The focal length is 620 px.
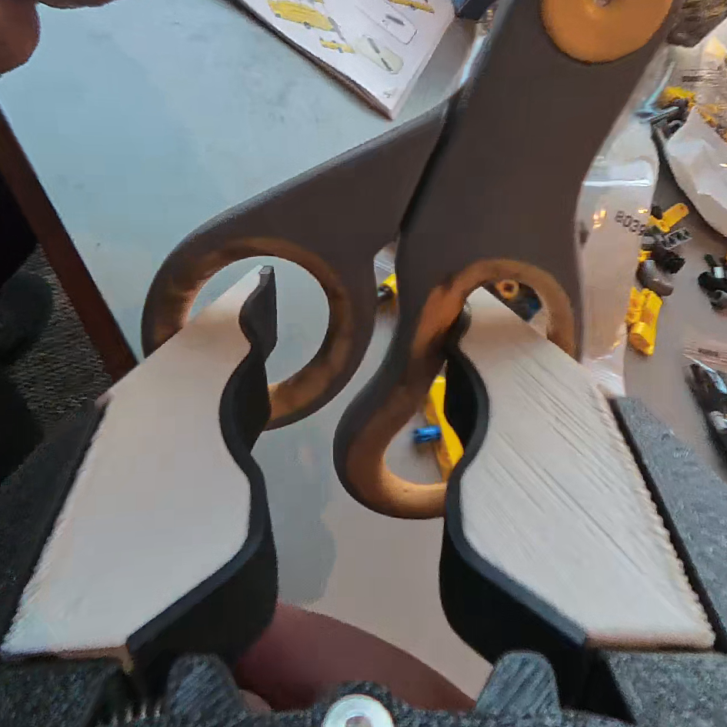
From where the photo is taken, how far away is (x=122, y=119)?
0.205 m

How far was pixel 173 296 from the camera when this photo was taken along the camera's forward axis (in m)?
0.115

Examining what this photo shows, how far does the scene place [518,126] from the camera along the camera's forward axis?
0.300 ft

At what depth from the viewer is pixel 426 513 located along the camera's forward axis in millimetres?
133

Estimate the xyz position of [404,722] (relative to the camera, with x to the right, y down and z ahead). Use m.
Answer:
(0.003, 0.030, 0.054)

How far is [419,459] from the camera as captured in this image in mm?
211

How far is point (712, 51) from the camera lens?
460mm

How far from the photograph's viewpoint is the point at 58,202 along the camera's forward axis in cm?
18.4

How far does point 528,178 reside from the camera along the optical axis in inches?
3.76

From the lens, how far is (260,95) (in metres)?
0.237
